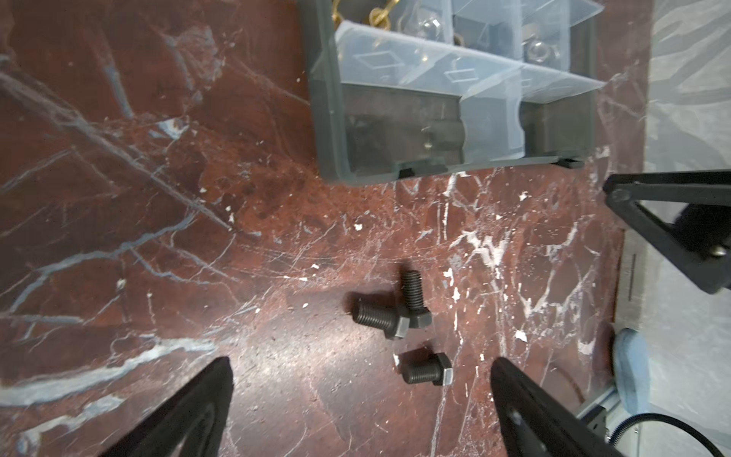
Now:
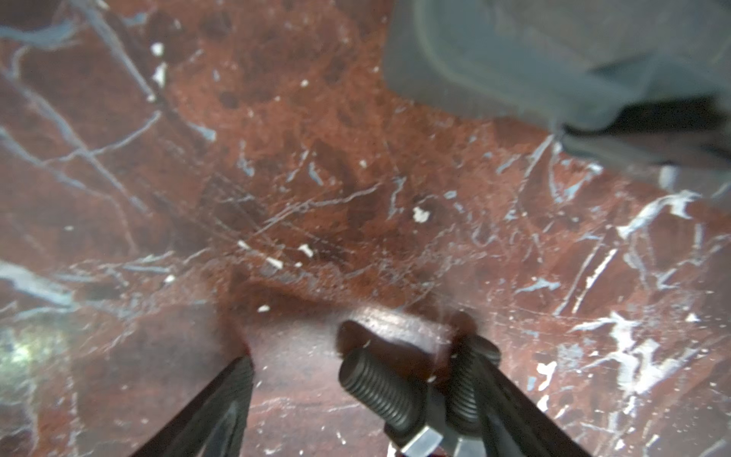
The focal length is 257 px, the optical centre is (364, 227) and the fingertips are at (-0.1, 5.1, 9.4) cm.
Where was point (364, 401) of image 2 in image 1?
[369, 324]
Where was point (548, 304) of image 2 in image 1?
[432, 240]
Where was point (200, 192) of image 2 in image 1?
[260, 261]
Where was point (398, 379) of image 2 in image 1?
[381, 307]
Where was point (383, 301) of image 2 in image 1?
[358, 275]
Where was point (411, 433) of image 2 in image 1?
[396, 327]
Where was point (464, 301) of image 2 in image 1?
[394, 257]
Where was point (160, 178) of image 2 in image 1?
[242, 262]
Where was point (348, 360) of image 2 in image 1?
[354, 310]
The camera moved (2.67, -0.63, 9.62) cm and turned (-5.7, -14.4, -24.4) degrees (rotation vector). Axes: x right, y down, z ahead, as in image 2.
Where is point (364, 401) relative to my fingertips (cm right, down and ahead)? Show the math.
Same point in image 1: (369, 324)
Lens distortion: small
Without the rotation = (369, 324) rotated by (5.7, 14.4, 24.4) degrees = (397, 305)
Parallax in y = 305 - 401 = -96 px
Pixels from centre = 305 - 227 = 78 px
Depth = (focal length · move down - pixels from centre · move ahead) / parallax = (257 · (-0.63) - 78 · 9.62) / (-96) = (-161.91 - 750.36) / (-96) = -912.27 / (-96) = 9.5 cm
Right of the camera ≈ 0.0 cm
Down from the camera ≈ 6.0 cm
From the fingertips = (right, down, depth) - fingertips = (0.0, 6.0, 9.5) - (-0.1, 5.1, 9.4) = (0.1, 0.9, 0.1) cm
Between the fingers? yes
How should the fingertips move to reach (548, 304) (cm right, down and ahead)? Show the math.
Same point in image 1: (432, 240)
Lens distortion: small
Without the rotation = (432, 240) rotated by (5.7, 14.4, 24.4) degrees = (497, 259)
Parallax in x = 497 - 548 = -51 px
Pixels from centre = 497 - 364 = 133 px
Depth = (focal length · move right - pixels from centre · move ahead) / parallax = (257 · 2.67 - 133 · 9.62) / (-51) = (686.19 - 1279.46) / (-51) = -593.27 / (-51) = 11.6 cm
Right of the camera ≈ 8.3 cm
Down from the camera ≈ 3.2 cm
From the fingertips = (right, down, depth) - fingertips = (8.3, 3.2, 11.6) - (-0.1, 5.1, 9.4) = (8.4, -1.9, 2.2) cm
Between the fingers? no
